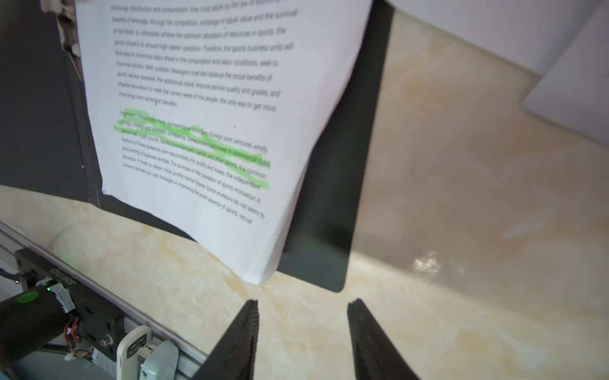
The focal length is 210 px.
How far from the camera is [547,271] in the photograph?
97mm

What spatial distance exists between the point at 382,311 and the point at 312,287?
1.78 inches

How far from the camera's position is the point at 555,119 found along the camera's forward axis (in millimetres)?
85

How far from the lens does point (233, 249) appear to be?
0.152 metres

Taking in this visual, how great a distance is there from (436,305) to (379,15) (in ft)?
0.464

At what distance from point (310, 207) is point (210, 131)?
7.8cm

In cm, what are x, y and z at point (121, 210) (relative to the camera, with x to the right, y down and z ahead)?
(-16.7, 1.8, 19.7)

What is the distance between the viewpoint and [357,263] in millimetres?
129

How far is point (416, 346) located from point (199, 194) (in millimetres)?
167

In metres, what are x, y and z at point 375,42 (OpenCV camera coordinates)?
(0.034, -0.064, 0.099)

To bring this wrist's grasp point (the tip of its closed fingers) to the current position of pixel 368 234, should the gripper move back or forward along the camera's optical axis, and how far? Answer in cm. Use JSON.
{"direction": "forward", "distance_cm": 2.8}

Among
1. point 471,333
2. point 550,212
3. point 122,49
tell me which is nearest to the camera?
point 550,212

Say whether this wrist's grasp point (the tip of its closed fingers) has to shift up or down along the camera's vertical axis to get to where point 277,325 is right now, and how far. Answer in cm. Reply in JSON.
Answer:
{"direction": "down", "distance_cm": 4.7}

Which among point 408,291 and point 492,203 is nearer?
point 492,203

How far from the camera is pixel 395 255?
0.394 feet

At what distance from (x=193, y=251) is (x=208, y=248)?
21 mm

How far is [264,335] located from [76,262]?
25.7 centimetres

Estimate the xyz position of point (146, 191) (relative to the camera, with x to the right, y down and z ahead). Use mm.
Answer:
(-130, 1, 177)

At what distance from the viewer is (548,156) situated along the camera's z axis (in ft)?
0.290

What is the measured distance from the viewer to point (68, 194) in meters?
0.218

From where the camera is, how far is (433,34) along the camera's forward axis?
0.092m

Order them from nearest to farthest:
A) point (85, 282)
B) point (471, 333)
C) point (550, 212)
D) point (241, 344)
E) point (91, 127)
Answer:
point (241, 344)
point (550, 212)
point (471, 333)
point (91, 127)
point (85, 282)

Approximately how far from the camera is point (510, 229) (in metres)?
0.099

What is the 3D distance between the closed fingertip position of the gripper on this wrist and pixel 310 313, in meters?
0.064

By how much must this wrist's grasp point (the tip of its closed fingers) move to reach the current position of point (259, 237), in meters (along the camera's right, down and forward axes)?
(-0.027, -0.021, 0.045)

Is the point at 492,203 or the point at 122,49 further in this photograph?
the point at 122,49

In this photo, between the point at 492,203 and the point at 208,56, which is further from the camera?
the point at 208,56
